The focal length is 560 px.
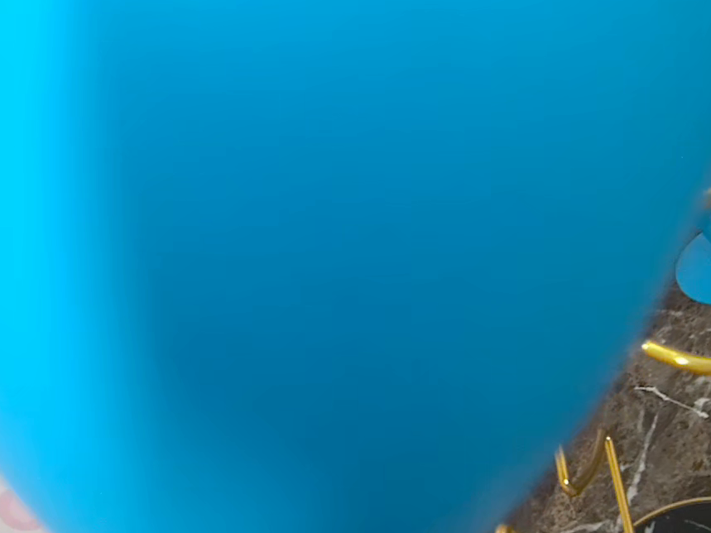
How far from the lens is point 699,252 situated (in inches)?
19.97

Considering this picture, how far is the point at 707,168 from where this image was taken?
8.2 cm

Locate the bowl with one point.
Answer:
(260, 174)

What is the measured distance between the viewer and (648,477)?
0.437m

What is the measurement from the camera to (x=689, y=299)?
498mm

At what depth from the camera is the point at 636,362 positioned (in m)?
0.495

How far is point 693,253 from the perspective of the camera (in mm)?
511

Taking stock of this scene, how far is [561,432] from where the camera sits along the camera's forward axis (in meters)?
0.081
